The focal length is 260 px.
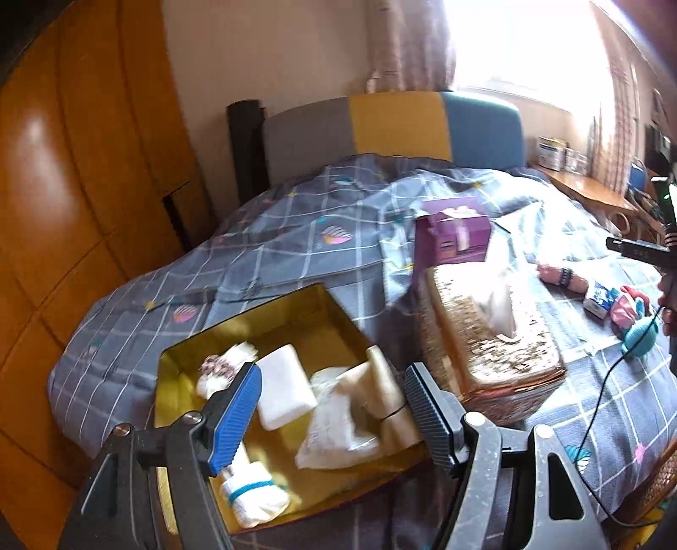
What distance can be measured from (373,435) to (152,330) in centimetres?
48.7

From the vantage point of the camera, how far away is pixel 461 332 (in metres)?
0.200

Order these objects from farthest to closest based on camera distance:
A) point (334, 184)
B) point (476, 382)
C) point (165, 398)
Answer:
point (334, 184), point (165, 398), point (476, 382)

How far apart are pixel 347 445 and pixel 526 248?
51.1cm

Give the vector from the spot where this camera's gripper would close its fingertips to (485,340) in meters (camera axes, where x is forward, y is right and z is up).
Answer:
(0.055, 0.126, -0.002)

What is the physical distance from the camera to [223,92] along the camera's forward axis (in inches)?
36.80

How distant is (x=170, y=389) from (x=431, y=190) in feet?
2.517

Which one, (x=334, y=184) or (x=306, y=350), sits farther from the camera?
(x=334, y=184)

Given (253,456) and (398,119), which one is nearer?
(253,456)

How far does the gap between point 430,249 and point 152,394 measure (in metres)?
0.476

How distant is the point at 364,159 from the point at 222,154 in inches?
32.22

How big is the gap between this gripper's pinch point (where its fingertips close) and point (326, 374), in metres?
0.165

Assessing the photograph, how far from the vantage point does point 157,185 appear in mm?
899

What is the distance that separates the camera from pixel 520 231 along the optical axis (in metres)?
0.484

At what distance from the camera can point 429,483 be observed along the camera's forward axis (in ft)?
0.619

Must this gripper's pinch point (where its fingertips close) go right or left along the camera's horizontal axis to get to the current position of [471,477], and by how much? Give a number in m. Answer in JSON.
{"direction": "right", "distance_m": 0.036}

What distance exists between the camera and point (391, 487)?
19.5 centimetres

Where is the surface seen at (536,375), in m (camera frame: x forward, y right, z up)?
(0.153, 0.163, -0.064)

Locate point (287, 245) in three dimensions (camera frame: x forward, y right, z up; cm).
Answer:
(54.9, -9.7, 10.8)

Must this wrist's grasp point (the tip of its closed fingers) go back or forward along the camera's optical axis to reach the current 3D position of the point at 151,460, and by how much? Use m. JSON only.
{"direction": "back", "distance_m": 0.074}

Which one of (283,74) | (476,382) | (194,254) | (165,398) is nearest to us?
(476,382)

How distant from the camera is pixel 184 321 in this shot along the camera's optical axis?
45.7 cm

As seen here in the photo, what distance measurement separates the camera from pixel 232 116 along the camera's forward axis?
92.4cm

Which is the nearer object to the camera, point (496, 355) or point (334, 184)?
point (496, 355)

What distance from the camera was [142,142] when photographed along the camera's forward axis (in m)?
0.765

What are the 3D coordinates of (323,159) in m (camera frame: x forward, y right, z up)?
(0.925, -0.034, 0.536)

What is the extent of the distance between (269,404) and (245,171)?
1099 millimetres
